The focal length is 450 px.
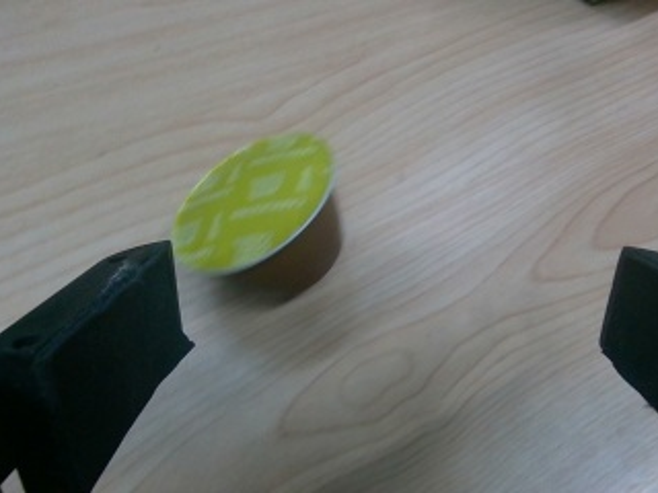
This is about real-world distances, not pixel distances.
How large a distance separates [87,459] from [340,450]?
0.076 meters

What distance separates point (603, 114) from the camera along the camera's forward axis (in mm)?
193

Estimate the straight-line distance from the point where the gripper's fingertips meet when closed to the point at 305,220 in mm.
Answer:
26

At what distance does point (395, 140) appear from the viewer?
187 mm

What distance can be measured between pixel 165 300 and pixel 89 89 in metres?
0.166

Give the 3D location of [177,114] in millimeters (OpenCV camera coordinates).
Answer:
(-66, -58, 198)

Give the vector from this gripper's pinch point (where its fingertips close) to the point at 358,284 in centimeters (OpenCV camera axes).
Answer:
(-0.5, 0.5, 4.0)

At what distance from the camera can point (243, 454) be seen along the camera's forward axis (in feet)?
0.416

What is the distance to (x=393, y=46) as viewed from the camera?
0.220 meters

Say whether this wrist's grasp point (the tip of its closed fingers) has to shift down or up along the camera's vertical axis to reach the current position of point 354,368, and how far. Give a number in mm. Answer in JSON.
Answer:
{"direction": "down", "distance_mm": 30}

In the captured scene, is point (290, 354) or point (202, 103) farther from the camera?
point (202, 103)

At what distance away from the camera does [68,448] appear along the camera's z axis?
2.48 inches

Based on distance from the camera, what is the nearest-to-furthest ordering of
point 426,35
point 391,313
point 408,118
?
point 391,313, point 408,118, point 426,35

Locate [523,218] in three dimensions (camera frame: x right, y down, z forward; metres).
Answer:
(0.074, -0.010, 0.166)

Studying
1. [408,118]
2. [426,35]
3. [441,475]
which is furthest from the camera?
[426,35]

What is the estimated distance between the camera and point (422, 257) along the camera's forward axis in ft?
0.518

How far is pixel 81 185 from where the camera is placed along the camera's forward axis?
0.584 ft

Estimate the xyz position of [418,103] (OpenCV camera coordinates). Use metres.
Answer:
(0.040, -0.064, 0.198)

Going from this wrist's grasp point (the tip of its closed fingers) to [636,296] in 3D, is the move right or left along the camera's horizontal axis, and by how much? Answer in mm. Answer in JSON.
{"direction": "right", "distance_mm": 41}

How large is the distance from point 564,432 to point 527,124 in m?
0.127

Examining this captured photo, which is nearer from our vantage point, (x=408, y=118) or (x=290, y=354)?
(x=290, y=354)

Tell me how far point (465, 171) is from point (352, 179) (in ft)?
0.151

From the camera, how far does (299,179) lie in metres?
0.126

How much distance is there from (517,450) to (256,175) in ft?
0.360

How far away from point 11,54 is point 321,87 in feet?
0.502

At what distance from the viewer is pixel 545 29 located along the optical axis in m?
0.226

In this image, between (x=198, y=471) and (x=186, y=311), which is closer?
(x=198, y=471)
